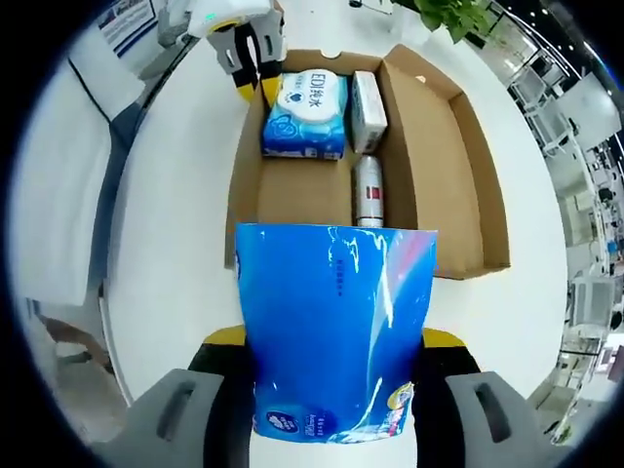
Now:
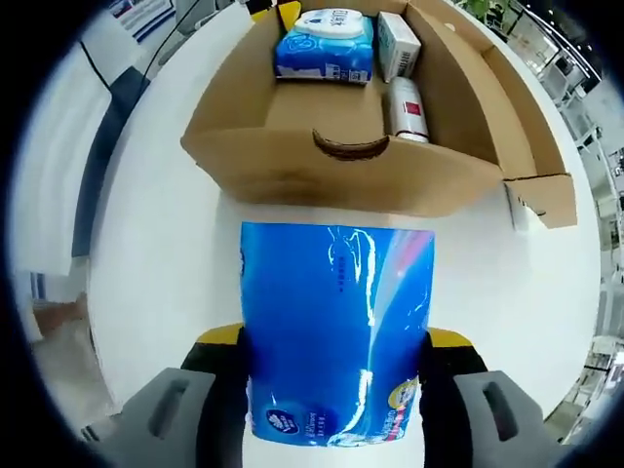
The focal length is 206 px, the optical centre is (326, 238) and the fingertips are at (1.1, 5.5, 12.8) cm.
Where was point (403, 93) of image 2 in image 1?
[368, 176]
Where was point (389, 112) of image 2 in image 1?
[356, 190]
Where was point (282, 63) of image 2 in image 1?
[269, 146]
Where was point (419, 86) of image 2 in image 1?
[382, 164]
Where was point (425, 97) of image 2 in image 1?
[385, 176]
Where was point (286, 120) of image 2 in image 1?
[274, 201]
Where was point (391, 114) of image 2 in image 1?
[357, 194]
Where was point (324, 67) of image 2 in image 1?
[304, 150]
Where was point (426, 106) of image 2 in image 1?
[385, 186]
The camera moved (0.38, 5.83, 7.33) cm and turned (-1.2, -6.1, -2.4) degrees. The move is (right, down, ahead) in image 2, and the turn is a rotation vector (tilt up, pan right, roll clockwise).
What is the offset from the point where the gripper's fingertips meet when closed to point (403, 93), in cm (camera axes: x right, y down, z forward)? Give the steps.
In image 1: (368, 176)
Lens distortion: too large to triangulate
Depth by eye ≈ 14.2 cm
Right of the camera ≈ 6.8 cm
Down from the camera ≈ -13.0 cm
From the fingertips = (right, down, depth) - fingertips = (6.8, -13.0, 14.2) - (1.1, 5.5, 12.8) = (5.7, -18.5, 1.4) cm
Between the fingers? no
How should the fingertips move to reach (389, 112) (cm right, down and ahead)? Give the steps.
In image 1: (356, 190)
Lens distortion: too large to triangulate
Depth by eye ≈ 15.9 cm
Right of the camera ≈ 5.8 cm
Down from the camera ≈ -11.6 cm
From the fingertips = (right, down, depth) - fingertips = (5.8, -11.6, 15.9) - (1.1, 5.5, 12.8) = (4.7, -17.1, 3.1) cm
Between the fingers? no
